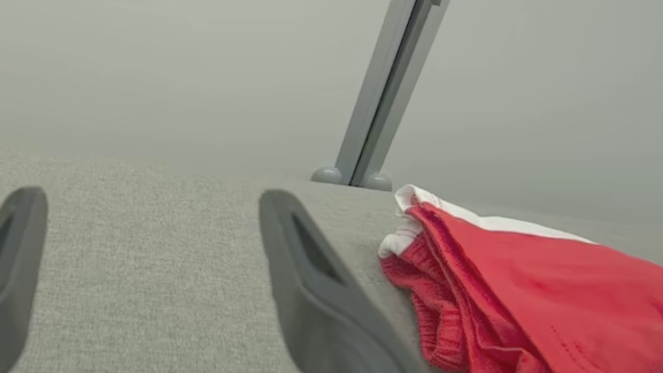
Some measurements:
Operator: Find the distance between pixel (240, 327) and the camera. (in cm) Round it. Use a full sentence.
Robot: From the viewpoint of this photo, pixel (240, 327) is 29 cm away.
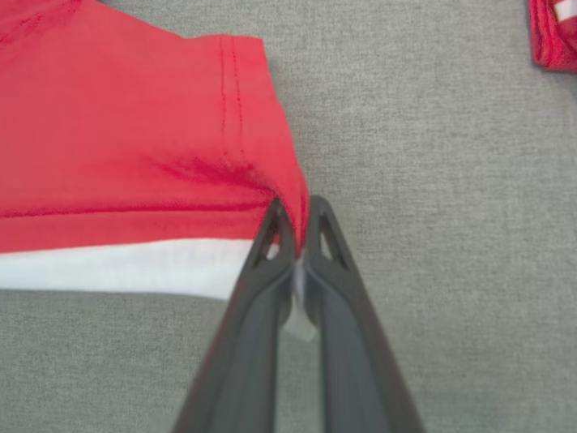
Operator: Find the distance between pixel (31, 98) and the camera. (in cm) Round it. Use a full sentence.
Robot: From the viewpoint of this photo, pixel (31, 98) is 20 cm away.
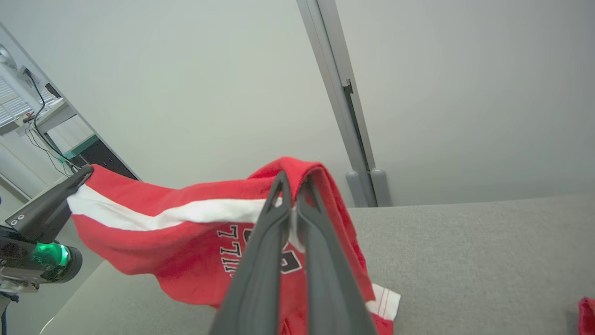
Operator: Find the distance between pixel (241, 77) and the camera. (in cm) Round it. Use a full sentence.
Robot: From the viewpoint of this photo, pixel (241, 77) is 58 cm away.
